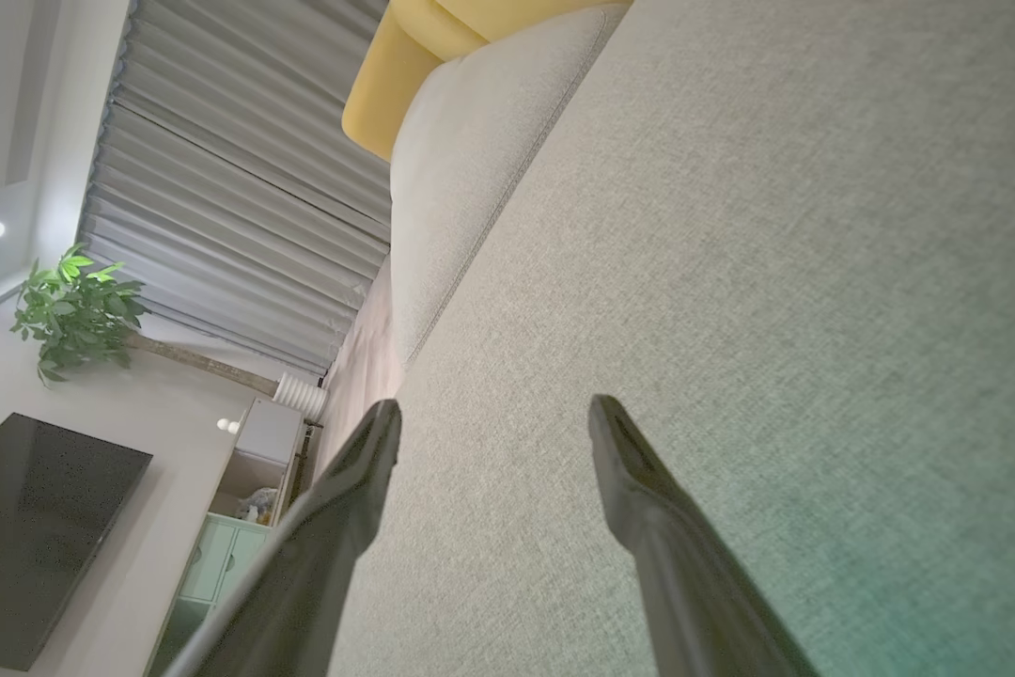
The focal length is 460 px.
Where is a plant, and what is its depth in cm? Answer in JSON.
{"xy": [79, 311], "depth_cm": 276.5}
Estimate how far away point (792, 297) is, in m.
0.14
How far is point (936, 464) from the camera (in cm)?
9.8
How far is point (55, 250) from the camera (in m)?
3.36
